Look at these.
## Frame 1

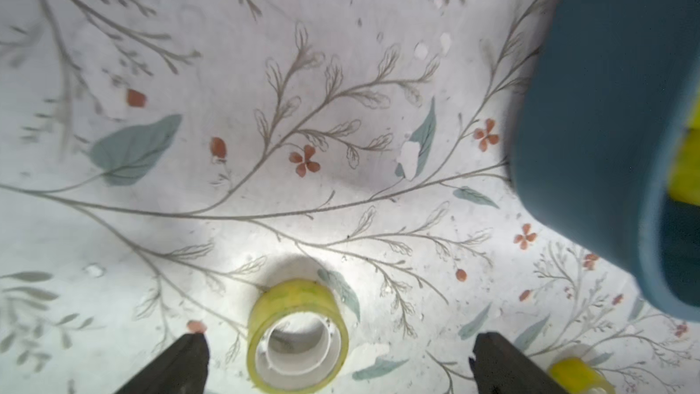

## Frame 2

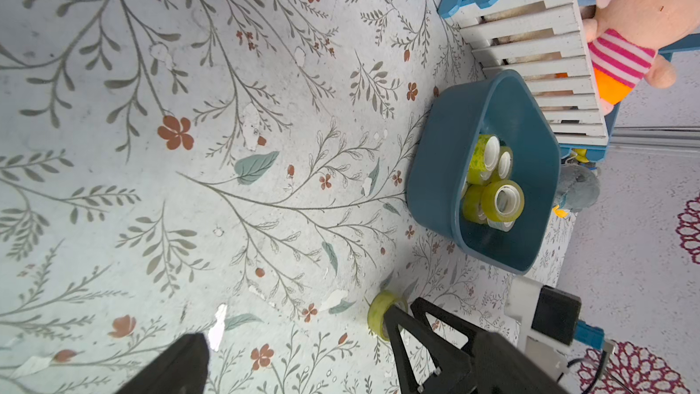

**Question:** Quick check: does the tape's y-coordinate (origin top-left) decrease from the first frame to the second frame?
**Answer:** yes

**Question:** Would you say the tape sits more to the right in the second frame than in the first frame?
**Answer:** yes

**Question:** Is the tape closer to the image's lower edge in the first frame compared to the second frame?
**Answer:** yes

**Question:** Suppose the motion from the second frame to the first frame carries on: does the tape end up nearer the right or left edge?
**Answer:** left

